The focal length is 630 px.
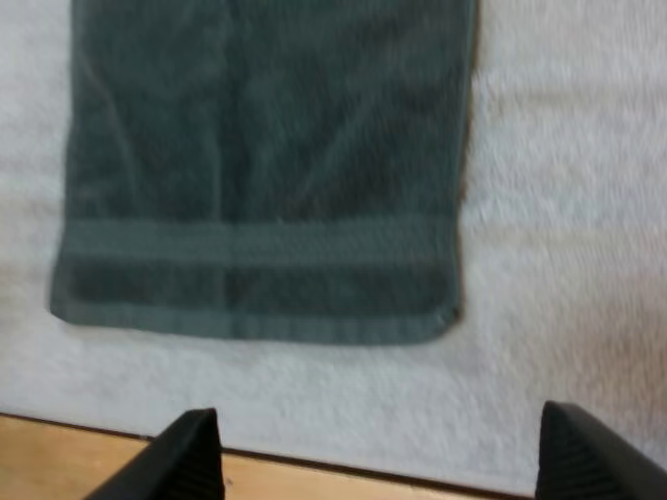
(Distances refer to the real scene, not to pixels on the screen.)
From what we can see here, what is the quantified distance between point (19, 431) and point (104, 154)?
22.1 cm

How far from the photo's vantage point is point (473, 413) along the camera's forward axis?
359mm

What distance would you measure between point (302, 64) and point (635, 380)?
260 mm

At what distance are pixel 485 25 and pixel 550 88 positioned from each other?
0.053m

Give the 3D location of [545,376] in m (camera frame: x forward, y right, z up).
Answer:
(0.343, 0.110, -0.063)

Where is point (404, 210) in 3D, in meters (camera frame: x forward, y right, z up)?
(0.368, 0.037, 0.028)

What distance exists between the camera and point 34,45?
0.500 meters

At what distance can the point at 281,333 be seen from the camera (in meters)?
0.392

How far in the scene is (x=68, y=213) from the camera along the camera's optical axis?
1.570 ft

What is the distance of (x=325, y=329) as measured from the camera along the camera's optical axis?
1.252 feet

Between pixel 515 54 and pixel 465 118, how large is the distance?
1.67 inches

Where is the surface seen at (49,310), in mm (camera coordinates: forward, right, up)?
(484, -221, -39)

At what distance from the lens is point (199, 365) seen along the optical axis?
1.421ft

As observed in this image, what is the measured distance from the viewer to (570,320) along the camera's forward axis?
0.337 meters

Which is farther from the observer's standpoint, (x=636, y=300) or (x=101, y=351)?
(x=101, y=351)

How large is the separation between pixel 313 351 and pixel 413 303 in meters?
0.076

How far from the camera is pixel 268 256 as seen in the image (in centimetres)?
39.6

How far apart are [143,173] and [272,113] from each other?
10.6 centimetres

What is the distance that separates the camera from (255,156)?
0.403 m
